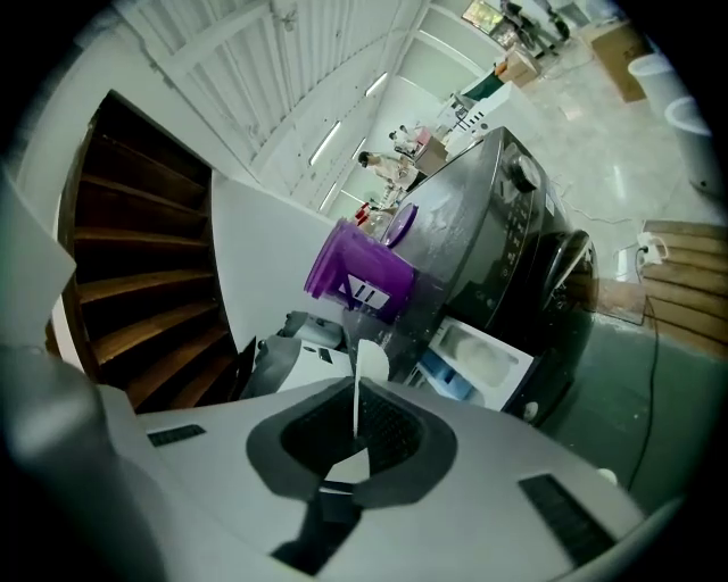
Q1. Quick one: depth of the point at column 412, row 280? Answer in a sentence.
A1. The point at column 412, row 280 appears at a camera distance of 29.9 centimeters.

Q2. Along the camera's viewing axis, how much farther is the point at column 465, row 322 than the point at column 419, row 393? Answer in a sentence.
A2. Along the viewing axis, the point at column 465, row 322 lies beyond the point at column 419, row 393 by 13.4 centimeters.

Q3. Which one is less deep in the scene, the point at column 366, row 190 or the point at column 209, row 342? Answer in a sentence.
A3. In this photo, of the point at column 366, row 190 and the point at column 209, row 342, the one closer to the camera is the point at column 209, row 342.

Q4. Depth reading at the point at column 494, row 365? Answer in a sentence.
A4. The point at column 494, row 365 appears at a camera distance of 15.7 centimeters.

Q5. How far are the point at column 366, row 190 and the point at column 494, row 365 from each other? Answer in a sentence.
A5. The distance of the point at column 366, row 190 from the point at column 494, row 365 is about 672.6 centimeters.

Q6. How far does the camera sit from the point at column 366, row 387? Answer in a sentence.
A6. The point at column 366, row 387 has a depth from the camera of 9.5 centimeters.

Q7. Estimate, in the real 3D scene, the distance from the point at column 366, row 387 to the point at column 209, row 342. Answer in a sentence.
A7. Taking depth into account, the point at column 366, row 387 and the point at column 209, row 342 are 161.9 centimeters apart.

